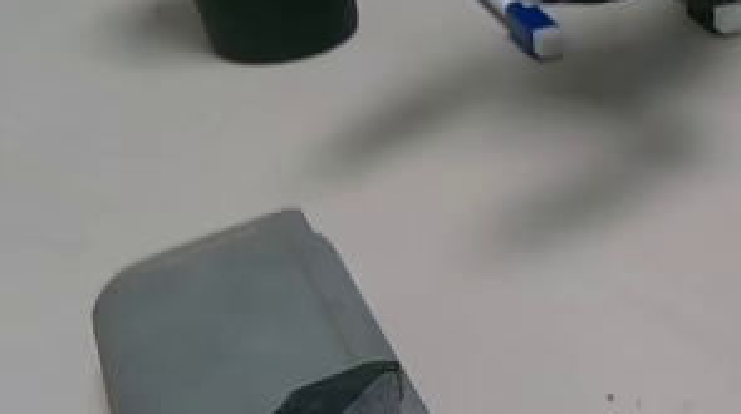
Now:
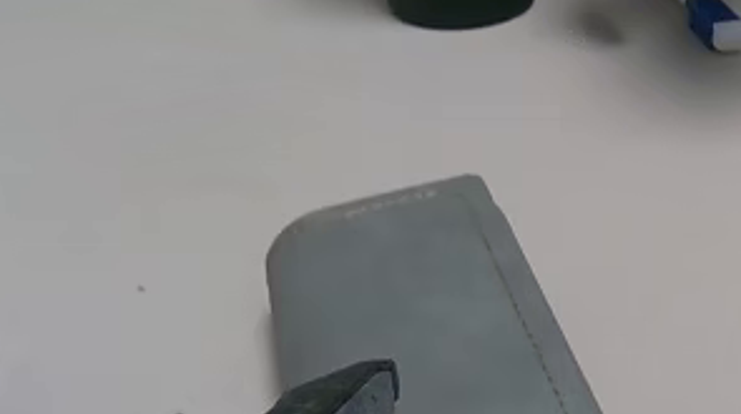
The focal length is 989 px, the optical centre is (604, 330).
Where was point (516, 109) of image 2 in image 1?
[344, 137]
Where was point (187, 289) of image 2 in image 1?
[17, 356]
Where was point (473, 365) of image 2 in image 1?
hidden
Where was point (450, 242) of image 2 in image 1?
[273, 278]
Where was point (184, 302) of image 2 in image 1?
[15, 369]
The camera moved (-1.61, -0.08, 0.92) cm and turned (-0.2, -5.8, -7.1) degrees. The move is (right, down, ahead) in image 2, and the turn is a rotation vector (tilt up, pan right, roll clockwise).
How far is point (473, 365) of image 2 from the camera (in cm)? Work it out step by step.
Same point in image 1: hidden, so can't triangulate
Estimated depth: about 18.9 cm
